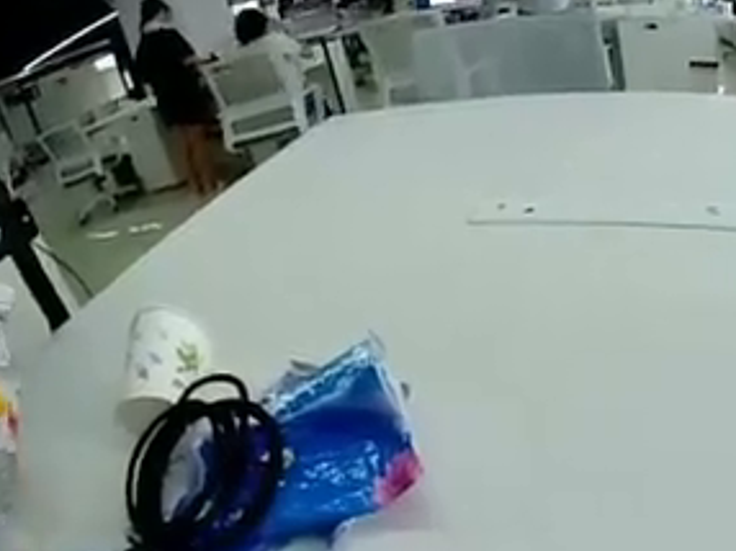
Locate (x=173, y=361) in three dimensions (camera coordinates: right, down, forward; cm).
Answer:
(-13.4, 5.8, 35.5)

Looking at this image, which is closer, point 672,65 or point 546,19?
point 546,19

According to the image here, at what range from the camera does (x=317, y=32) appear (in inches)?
130.11

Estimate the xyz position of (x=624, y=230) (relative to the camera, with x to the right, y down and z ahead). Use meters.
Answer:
(0.244, -0.050, 0.479)

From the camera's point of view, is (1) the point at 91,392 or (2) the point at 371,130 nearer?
(1) the point at 91,392

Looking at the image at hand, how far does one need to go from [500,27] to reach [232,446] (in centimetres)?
112.6

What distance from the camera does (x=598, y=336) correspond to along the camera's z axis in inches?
14.02

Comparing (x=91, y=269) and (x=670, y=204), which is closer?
(x=670, y=204)

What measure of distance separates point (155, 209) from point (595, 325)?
155.10 inches

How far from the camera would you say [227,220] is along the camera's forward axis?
2.485 feet

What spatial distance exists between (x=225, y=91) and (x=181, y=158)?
0.92 metres

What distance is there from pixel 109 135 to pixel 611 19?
12.818ft

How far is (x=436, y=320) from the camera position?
0.42 meters

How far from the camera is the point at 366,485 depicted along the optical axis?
0.27 meters

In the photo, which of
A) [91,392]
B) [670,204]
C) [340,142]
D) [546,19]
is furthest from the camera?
[546,19]

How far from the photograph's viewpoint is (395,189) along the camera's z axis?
0.69 m

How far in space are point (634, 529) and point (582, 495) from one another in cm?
3.4

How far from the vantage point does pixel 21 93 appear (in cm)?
457.2

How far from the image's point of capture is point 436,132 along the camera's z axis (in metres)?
0.91

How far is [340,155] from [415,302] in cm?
51.7

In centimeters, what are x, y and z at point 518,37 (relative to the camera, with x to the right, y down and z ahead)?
(34.1, -53.7, 110.2)

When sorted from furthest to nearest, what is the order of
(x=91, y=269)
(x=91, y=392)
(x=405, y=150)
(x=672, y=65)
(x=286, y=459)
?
(x=91, y=269), (x=672, y=65), (x=405, y=150), (x=91, y=392), (x=286, y=459)

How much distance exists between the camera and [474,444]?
299 mm
